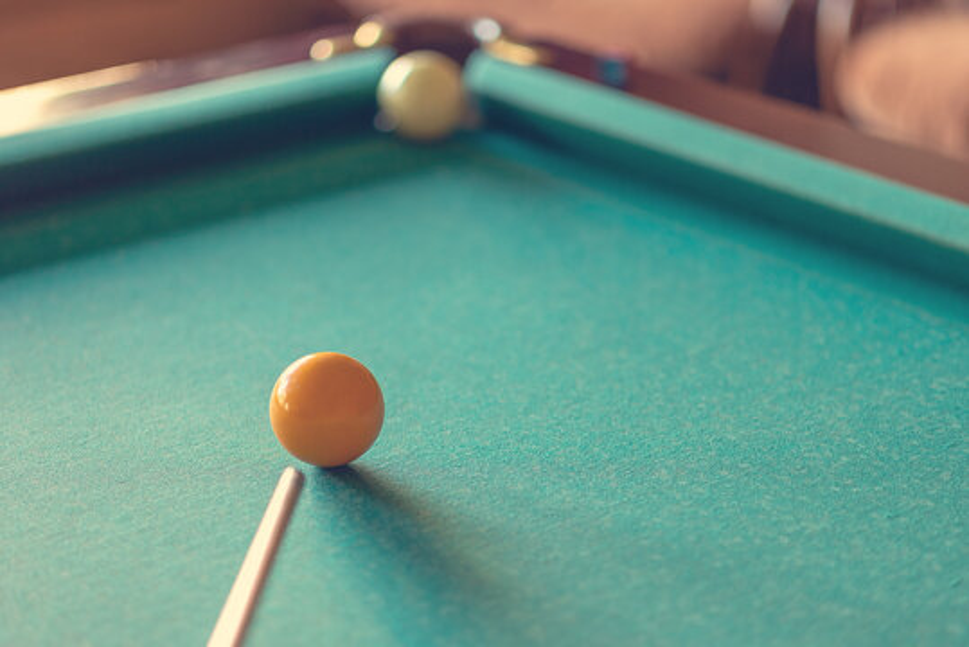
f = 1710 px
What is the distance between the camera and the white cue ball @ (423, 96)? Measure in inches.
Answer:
Roughly 54.6 in
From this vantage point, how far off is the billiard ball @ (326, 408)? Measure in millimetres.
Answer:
Roughly 958 mm
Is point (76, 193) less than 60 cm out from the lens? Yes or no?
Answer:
No
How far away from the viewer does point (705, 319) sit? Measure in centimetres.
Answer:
Roughly 113.1 cm
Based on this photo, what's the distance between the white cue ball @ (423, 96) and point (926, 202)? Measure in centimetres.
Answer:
Roughly 45.1 cm
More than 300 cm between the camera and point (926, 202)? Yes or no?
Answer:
No
